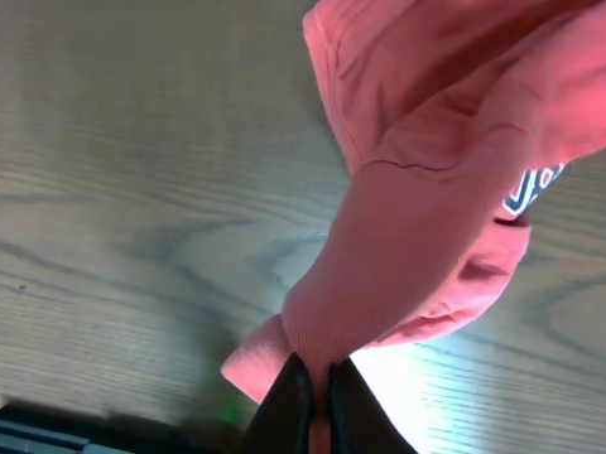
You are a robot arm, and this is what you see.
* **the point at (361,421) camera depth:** 6 cm
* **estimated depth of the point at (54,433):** 37 cm
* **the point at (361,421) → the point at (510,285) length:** 27 cm
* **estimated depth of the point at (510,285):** 29 cm
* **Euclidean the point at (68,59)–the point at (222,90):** 13 cm
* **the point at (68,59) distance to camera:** 34 cm
